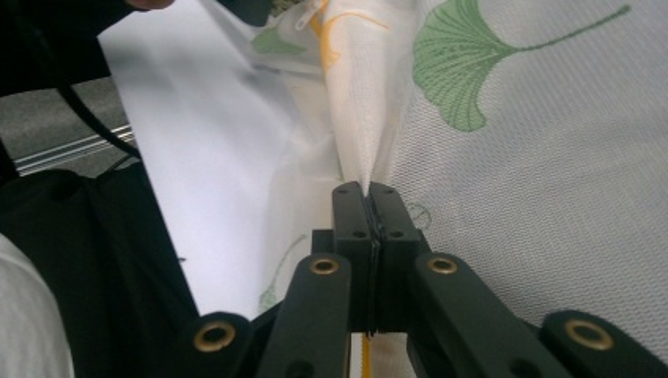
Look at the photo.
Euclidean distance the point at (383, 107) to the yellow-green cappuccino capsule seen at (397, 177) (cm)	no yellow-green cappuccino capsule in this image
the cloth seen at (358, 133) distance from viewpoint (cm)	14
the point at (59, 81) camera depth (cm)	28
